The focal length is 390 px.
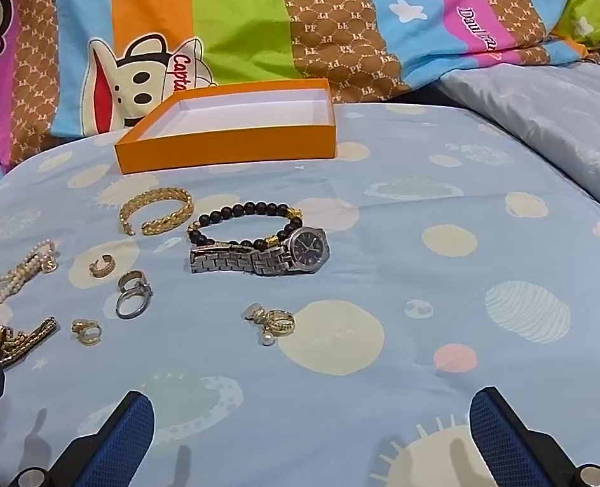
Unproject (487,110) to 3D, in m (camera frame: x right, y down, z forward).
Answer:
(0.227, -0.169, 0.427)

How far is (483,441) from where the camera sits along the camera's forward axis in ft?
0.307

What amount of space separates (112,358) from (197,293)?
0.059 m

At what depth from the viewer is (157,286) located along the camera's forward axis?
217mm

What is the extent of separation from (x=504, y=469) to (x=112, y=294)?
0.705 ft

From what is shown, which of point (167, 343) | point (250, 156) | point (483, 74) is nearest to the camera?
point (167, 343)

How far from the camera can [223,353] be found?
0.572 feet

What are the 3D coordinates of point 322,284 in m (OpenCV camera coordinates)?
(0.012, 0.022, 0.209)

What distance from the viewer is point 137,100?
1.718 feet

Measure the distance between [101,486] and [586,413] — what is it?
0.182 m

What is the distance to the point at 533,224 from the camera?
0.245 meters

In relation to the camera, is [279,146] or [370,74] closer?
[279,146]

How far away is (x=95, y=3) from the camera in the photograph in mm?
482

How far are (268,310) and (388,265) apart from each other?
0.237 feet

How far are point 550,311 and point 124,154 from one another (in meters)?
0.364

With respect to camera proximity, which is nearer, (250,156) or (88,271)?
(88,271)

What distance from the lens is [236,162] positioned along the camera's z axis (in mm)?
349

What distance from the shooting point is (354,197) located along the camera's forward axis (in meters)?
0.284

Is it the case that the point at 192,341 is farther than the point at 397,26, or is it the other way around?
the point at 397,26

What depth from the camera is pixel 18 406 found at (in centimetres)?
15.0

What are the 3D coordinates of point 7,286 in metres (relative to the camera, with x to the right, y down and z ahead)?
(-0.210, 0.024, 0.224)

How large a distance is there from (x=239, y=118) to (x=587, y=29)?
91.2 cm

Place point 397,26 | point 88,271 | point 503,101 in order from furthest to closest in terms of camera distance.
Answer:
point 397,26, point 503,101, point 88,271
